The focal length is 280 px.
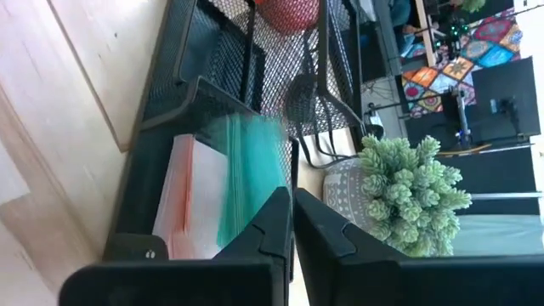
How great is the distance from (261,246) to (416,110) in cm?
394.6

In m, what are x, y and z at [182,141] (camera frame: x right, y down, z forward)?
(-0.057, -0.007, 0.179)

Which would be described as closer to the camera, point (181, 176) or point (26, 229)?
point (26, 229)

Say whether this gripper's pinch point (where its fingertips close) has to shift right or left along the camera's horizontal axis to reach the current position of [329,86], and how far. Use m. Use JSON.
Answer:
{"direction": "right", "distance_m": 0.023}

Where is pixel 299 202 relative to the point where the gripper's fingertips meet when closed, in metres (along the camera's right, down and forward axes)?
(-0.001, -0.002, -0.018)

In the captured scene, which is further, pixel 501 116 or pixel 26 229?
pixel 501 116

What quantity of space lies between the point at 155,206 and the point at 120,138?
0.04 m

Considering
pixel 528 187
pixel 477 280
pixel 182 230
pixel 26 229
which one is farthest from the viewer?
pixel 528 187

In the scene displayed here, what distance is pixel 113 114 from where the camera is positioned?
15.7 cm

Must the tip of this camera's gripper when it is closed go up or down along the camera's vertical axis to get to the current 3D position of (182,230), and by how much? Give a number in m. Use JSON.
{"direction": "down", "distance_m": 0.027}

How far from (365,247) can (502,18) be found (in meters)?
3.63

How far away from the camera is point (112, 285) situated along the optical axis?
0.115 feet

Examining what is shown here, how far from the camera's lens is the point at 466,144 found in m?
2.69

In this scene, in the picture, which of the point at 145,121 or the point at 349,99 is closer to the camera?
the point at 145,121

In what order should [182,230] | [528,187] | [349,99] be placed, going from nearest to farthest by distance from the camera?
[182,230] < [349,99] < [528,187]

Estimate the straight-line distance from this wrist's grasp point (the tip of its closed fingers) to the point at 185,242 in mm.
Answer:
83

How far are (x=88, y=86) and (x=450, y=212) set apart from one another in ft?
1.09

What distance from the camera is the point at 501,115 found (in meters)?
2.58

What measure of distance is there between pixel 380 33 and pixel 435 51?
0.65m

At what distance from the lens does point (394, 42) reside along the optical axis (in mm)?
2317

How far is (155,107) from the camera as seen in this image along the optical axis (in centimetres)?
16.1

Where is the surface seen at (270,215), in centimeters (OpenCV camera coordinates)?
(0.0, 1.8, 7.9)

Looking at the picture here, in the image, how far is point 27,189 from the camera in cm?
12.2

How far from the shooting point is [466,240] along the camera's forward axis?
15.874 feet

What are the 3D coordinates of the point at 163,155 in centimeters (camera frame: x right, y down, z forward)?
(-6.7, 0.3, 17.3)

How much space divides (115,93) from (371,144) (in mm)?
256

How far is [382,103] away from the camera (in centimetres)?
362.7
